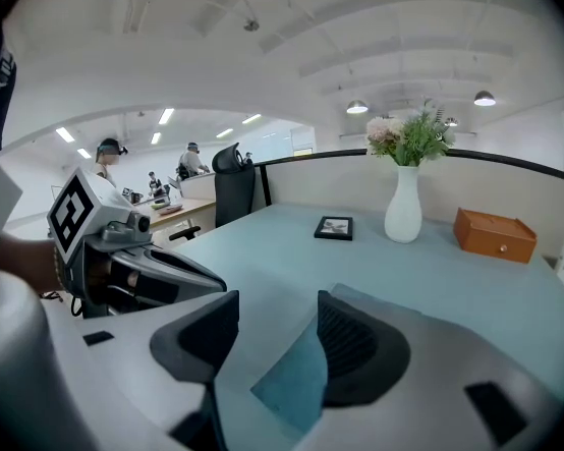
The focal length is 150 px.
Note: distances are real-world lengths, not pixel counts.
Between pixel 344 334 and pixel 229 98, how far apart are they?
10.459 feet

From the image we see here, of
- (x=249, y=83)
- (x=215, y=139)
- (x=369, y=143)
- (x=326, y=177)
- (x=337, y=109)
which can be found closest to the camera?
(x=369, y=143)

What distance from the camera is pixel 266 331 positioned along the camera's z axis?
21.0 cm

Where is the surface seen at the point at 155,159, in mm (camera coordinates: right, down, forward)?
(-4003, -2056, 3750)

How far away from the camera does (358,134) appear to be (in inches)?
186.09

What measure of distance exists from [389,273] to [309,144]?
212.85 inches

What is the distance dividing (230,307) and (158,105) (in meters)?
2.73

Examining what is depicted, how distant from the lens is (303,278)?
0.31 metres

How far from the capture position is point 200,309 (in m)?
0.06

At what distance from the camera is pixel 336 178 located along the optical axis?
643 millimetres

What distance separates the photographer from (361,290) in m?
0.26

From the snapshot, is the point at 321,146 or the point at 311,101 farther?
the point at 321,146

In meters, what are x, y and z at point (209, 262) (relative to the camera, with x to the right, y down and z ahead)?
(-0.203, 0.105, 0.402)

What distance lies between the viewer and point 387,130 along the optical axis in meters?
0.28

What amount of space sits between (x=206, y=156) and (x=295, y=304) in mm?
5837

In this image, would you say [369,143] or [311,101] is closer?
[369,143]

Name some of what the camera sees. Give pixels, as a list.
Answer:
- book [293, 386]

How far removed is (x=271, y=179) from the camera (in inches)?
35.10
